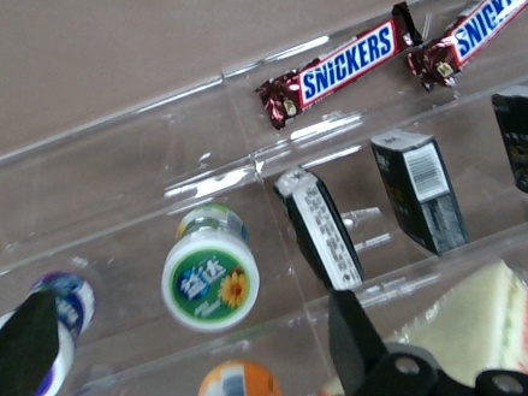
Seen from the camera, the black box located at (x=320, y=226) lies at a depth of 28.8 centimetres.
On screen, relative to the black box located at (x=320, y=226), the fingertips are lower.
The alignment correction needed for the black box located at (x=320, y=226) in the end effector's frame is 6.7 centimetres to the right and 2.0 centimetres down.
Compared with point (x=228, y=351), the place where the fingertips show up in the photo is higher.
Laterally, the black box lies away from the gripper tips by 6.7 centimetres to the right.
